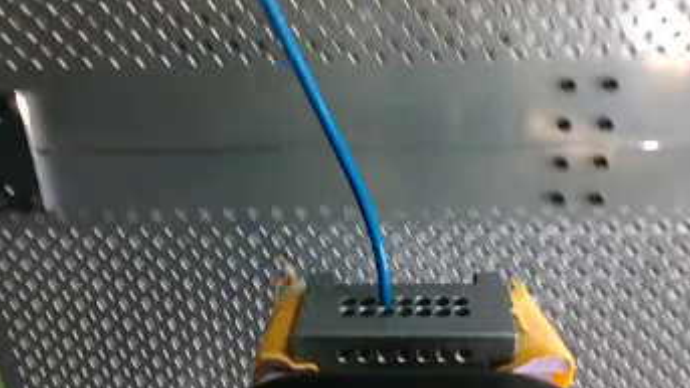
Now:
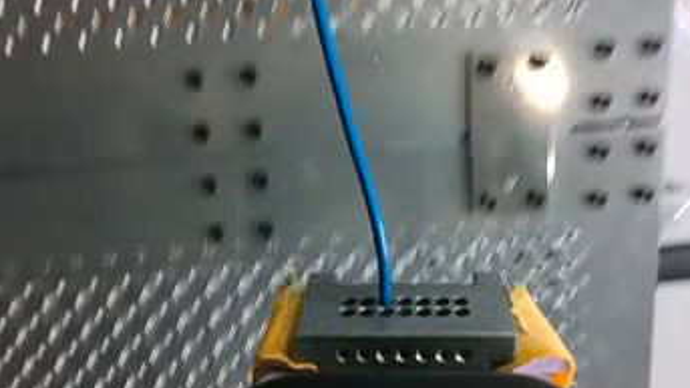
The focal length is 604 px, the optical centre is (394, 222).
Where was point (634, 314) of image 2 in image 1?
out of view
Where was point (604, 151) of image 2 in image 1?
out of view
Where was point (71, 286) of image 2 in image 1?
[439, 230]
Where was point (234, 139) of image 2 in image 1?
[587, 127]
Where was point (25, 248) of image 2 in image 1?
[412, 199]
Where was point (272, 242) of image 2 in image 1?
[598, 208]
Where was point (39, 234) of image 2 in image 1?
[425, 189]
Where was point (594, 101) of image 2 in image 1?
out of view
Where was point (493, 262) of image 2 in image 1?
out of view
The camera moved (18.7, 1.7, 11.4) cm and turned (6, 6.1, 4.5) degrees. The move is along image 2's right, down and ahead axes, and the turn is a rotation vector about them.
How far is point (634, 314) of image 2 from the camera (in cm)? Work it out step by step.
Same point in image 1: out of view, so can't triangulate
Depth ≈ 41.3 cm
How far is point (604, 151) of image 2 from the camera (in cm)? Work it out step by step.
Same point in image 1: out of view, so can't triangulate
Depth ≈ 38.2 cm
